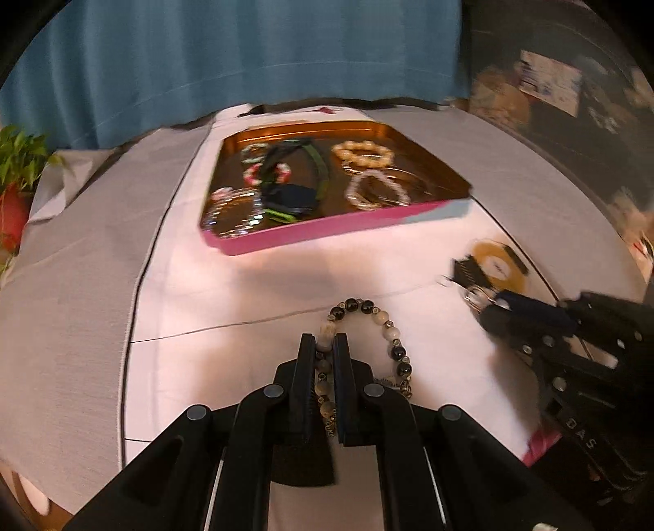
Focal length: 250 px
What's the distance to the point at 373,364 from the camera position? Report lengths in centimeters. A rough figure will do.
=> 13 cm.
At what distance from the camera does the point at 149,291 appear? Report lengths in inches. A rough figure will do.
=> 6 in.
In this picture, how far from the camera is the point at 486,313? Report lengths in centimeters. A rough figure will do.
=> 13 cm.
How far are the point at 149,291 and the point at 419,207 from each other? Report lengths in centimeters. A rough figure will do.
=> 22 cm.
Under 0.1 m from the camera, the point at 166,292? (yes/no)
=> No.
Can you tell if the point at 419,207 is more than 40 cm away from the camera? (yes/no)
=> No.
